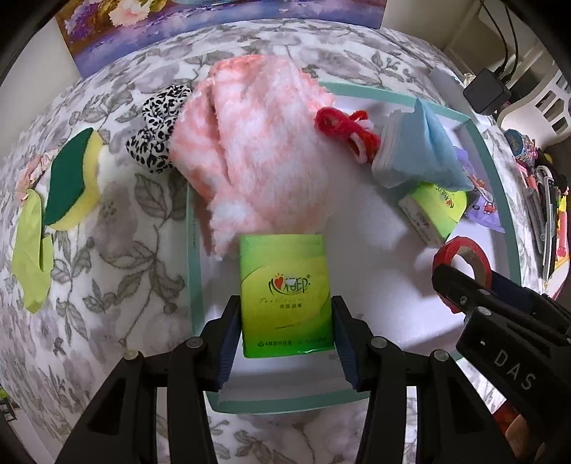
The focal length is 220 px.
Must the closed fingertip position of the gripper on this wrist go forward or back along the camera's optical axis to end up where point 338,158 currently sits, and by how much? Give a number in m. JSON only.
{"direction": "forward", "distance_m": 0.030}

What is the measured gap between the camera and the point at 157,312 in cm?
13.5

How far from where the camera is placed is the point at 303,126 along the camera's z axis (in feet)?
0.383

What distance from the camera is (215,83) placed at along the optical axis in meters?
0.112

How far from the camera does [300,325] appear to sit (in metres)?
0.099

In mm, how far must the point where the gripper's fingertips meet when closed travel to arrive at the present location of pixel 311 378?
60

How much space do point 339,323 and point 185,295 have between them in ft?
0.344

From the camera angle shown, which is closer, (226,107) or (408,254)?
(226,107)

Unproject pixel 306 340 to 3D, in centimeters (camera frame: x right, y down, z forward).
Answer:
(1.0, 4.6, 9.8)

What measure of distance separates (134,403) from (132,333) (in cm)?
11.6

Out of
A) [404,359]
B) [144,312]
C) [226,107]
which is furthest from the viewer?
[144,312]

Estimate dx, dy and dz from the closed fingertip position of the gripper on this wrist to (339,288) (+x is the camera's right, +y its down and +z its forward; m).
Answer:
(0.037, -0.006, 0.013)

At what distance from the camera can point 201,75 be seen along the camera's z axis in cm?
17.7

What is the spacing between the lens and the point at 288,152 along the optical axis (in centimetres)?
12.0

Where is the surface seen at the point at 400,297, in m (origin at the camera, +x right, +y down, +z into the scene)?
(0.086, 0.038, 0.143)

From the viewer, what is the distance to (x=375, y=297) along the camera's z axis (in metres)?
0.143

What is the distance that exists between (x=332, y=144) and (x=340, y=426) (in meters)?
0.227

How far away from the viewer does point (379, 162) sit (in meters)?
0.135

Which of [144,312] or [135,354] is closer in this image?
[135,354]

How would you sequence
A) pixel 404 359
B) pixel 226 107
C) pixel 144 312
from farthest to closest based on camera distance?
1. pixel 144 312
2. pixel 226 107
3. pixel 404 359

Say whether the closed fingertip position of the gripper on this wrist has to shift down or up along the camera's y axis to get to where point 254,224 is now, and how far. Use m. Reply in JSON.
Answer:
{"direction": "up", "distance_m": 0.047}

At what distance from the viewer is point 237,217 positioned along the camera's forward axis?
120 mm

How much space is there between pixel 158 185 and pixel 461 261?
0.827ft

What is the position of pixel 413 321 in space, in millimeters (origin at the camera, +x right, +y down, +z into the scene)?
(99, 59, 140)

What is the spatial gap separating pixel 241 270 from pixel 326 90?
6.42 inches

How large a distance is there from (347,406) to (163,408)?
0.137 meters
